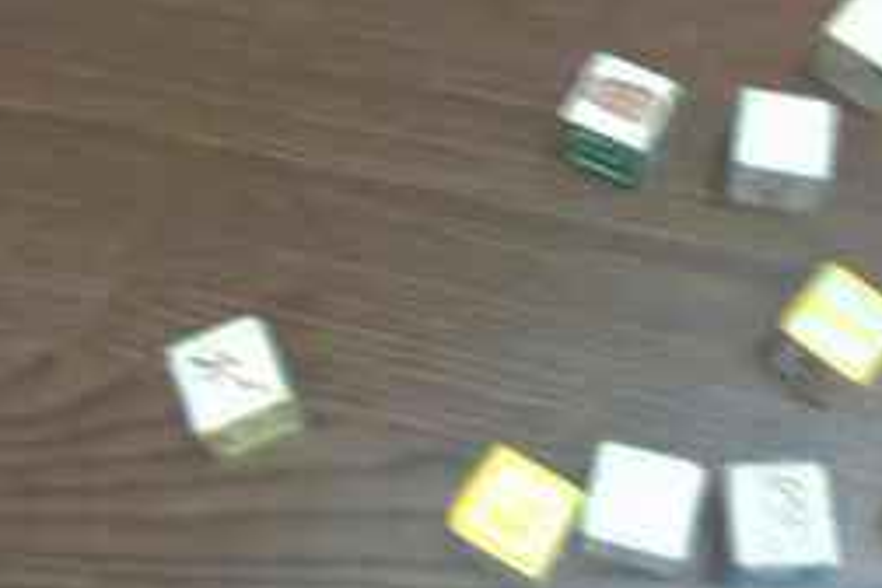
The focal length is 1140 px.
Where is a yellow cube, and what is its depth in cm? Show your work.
Pixel: (512, 512)
Opposite edges: (468, 484), (568, 541)
Span in pixels = √((568 - 468)² + (541 - 484)²) = 115 px
Real span ≈ 3.4 cm
Distance from the camera = focal length · real span / span in pixels = 1140 · 3.4 / 115 = 33.7 cm
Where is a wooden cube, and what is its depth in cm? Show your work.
Pixel: (785, 124)
Opposite edges: (776, 208), (790, 97)
Span in pixels = √((790 - 776)² + (208 - 97)²) = 112 px
Real span ≈ 3.8 cm
Distance from the camera = focal length · real span / span in pixels = 1140 · 3.8 / 112 = 38.7 cm
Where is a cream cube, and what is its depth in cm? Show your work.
Pixel: (645, 484)
Opposite edges: (634, 565), (652, 454)
Span in pixels = √((652 - 634)² + (565 - 454)²) = 112 px
Real span ≈ 3.3 cm
Distance from the camera = focal length · real span / span in pixels = 1140 · 3.3 / 112 = 33.6 cm
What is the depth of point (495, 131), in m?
0.424
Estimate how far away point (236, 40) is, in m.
0.441
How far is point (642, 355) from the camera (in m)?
0.388
